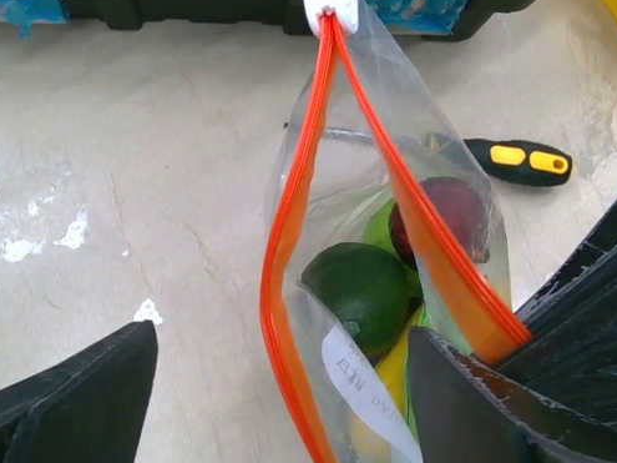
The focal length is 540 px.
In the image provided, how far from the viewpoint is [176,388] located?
33.6cm

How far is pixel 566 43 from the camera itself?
410mm

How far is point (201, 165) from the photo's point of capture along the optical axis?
360 millimetres

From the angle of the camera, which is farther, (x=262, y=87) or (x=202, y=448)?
(x=262, y=87)

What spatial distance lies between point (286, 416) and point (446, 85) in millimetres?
257

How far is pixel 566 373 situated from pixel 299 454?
10.22 inches

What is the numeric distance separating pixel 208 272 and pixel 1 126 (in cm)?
16.4

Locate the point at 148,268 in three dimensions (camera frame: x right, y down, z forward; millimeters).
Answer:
(-103, 24, 345)

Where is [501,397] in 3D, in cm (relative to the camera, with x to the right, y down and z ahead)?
(3.3, 2.9, 9.2)

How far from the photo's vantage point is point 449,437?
10.6cm

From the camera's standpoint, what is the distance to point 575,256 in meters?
0.119

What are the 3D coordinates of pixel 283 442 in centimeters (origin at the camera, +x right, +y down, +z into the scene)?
(-1.6, 13.5, 33.9)

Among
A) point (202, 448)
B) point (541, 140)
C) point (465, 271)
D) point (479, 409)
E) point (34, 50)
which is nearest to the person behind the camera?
point (479, 409)

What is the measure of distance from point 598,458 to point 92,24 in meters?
0.391

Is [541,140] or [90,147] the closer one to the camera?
[90,147]

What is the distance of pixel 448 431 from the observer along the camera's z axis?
10.8cm

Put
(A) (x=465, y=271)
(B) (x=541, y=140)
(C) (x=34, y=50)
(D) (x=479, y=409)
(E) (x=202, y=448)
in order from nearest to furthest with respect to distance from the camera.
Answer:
(D) (x=479, y=409)
(A) (x=465, y=271)
(E) (x=202, y=448)
(C) (x=34, y=50)
(B) (x=541, y=140)

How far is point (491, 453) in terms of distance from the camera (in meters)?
0.083

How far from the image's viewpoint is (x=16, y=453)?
0.248 ft

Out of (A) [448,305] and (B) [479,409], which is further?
(A) [448,305]

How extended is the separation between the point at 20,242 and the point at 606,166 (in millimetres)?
412

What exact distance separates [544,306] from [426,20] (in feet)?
0.769

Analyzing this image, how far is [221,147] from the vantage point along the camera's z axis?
364mm
